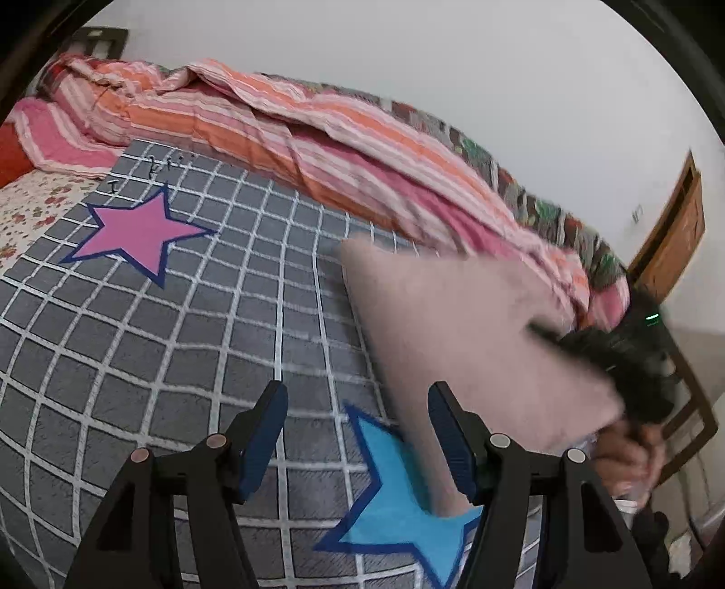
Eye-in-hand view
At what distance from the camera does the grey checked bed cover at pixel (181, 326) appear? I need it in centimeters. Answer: 18.0 cm from the camera.
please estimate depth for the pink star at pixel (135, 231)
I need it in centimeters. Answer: It's roughly 21.9 cm from the lens.
